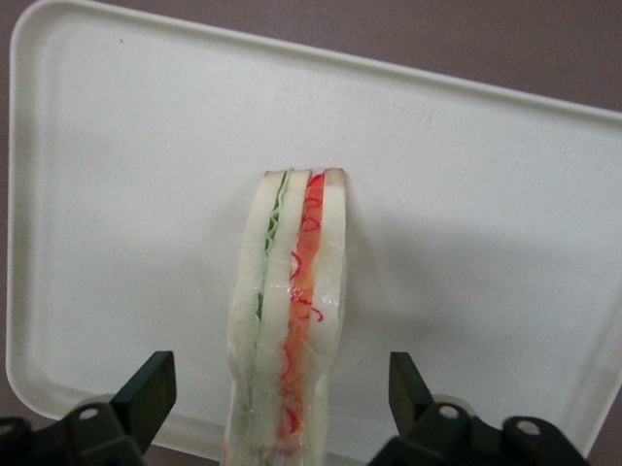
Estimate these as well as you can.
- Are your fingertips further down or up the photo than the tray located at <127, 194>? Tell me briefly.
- The fingertips are further down in the photo.
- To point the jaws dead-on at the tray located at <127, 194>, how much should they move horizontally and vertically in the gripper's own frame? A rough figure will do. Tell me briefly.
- That's 10 cm to the left and 7 cm up.
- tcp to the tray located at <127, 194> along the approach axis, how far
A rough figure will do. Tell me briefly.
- 8 cm or so.
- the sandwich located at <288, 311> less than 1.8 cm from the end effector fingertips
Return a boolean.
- False
